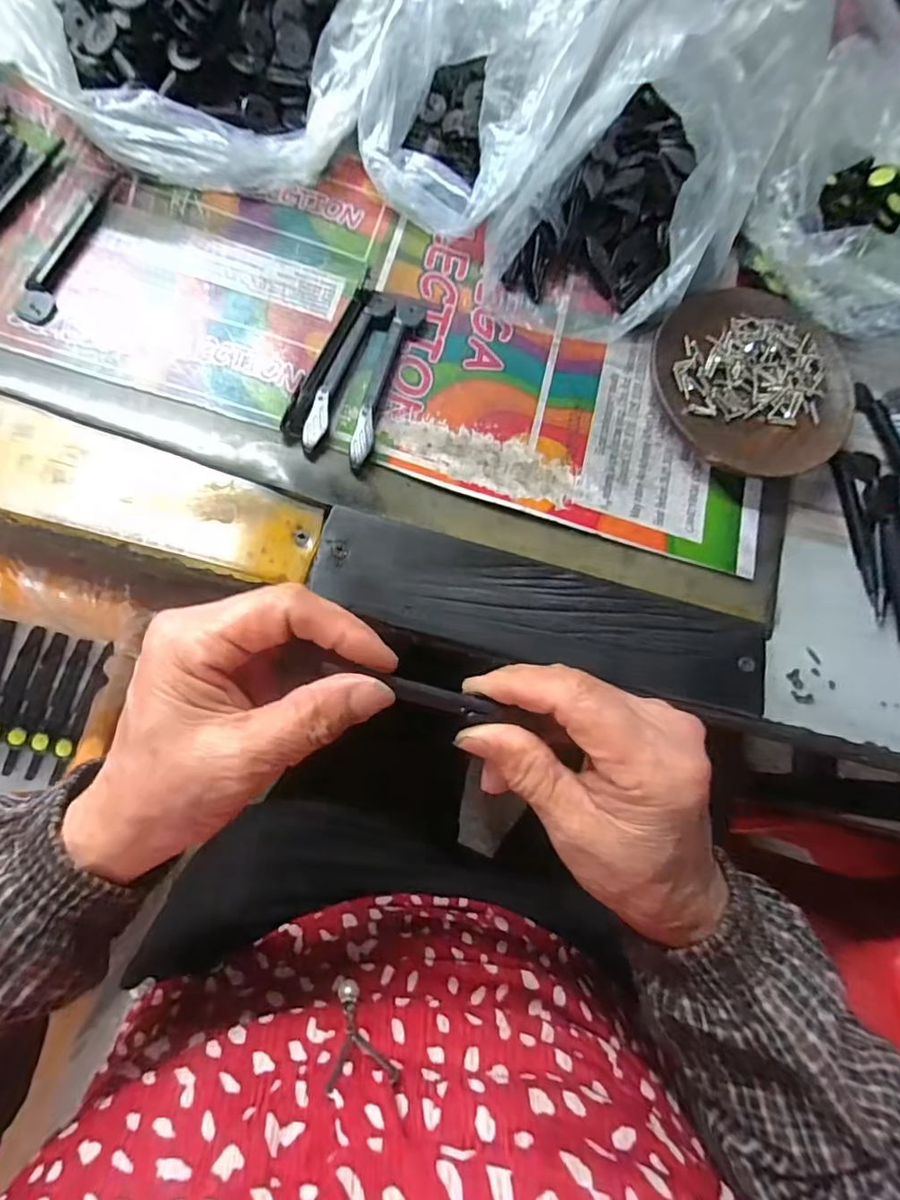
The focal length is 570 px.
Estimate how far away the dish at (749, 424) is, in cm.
32.2
